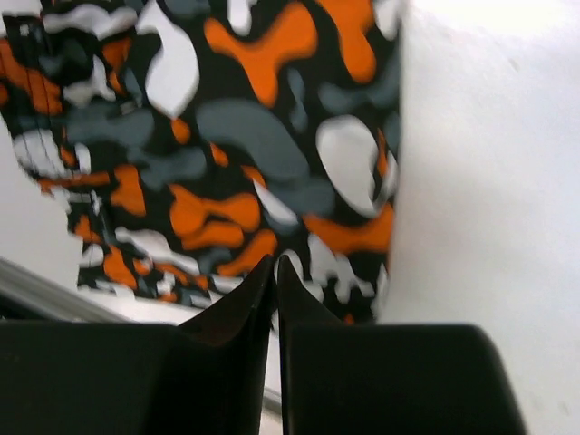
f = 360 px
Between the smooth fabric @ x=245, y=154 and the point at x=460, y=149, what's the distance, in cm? approx. 12.9 centimeters
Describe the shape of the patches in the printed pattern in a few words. Irregular, rounded blobs
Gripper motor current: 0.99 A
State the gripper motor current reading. 0.99 A
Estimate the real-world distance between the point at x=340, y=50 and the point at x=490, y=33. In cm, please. approx. 7.4 centimeters
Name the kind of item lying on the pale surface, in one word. Fabric
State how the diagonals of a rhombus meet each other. The diagonals of a rhombus bisect each other at right angles.
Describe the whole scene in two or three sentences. A piece of fabric with a camouflage-like pattern of black, orange, grey and white lies on a pale surface. The dark jaws of a gripper reach in from the bottom of the view. The image is somewhat blurry, with a darker area at the lower left.
